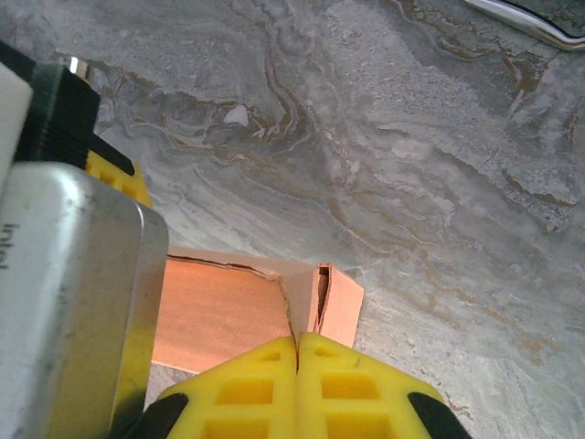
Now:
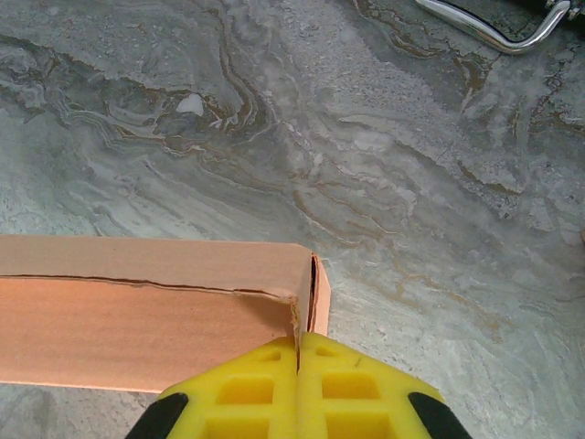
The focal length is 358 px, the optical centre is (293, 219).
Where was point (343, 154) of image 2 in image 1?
[380, 162]
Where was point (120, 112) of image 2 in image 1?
[175, 124]
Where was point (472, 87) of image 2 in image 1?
[523, 89]
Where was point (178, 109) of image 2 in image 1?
[225, 120]
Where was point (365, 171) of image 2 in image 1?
[402, 180]
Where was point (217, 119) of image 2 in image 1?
[260, 129]
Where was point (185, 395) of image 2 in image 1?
on the gripper
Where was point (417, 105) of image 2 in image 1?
[460, 111]
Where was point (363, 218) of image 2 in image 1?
[397, 227]
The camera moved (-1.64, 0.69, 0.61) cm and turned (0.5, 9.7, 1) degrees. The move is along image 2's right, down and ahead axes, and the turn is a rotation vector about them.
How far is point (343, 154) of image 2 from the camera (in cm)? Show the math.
In image 1: (380, 162)
Lens distortion: small
Without the rotation = (380, 162) rotated by (-0.5, -9.7, -1) degrees = (317, 166)
Shift in x = 317 − 343 = -26 px
Pixels from centre = 317 − 293 = 24 px
Depth = (focal length × move right − pixels from centre × move ahead) ÷ shift = (358 × (-1.64) − 24 × 0.61) ÷ (-26) = (-587.12 − 14.64) ÷ (-26) = -601.76 ÷ (-26) = 23.1 cm
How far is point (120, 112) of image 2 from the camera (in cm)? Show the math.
In image 1: (175, 124)
Lens distortion: small
Without the rotation = (175, 124) rotated by (-0.5, -9.7, -1) degrees = (102, 123)
Shift in x = 102 − 120 = -18 px
Pixels from centre = 102 − 293 = -191 px
Depth = (focal length × move right − pixels from centre × move ahead) ÷ shift = (358 × (-1.64) − (-191) × 0.61) ÷ (-18) = (-587.12 − (-116.51)) ÷ (-18) = -470.61 ÷ (-18) = 26.1 cm
